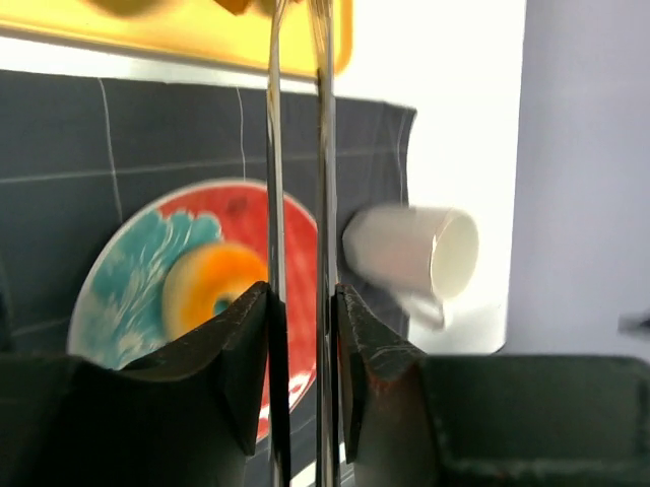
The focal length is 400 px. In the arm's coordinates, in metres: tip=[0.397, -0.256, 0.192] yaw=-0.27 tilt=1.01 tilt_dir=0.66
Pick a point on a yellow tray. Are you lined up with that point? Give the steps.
Yellow tray: pixel (197, 29)
Where the gripper would land if lowered straight down: (149, 250)
Offset right in the picture: about 0.044 m
Offset up in the picture: about 0.150 m
Picture right, in the arm's axes = (cos(yaw), sin(yaw)) = (cos(-0.27), sin(-0.27)) = (0.964, -0.267)
Picture up, in the arm's axes = (-sin(yaw), cos(yaw)) = (0.267, 0.964)
Move = offset right * picture right + offset up * picture up = 0.044 * (0.964, -0.267) + 0.150 * (0.267, 0.964) = (0.082, 0.133) m
Target = tip + move = (0.397, -0.256) + (0.082, 0.133) = (0.479, -0.123) m
Length of the move = sqrt(0.082^2 + 0.133^2) = 0.156 m
Lined up (within 0.02 m)? 0.156 >= 0.02, so no
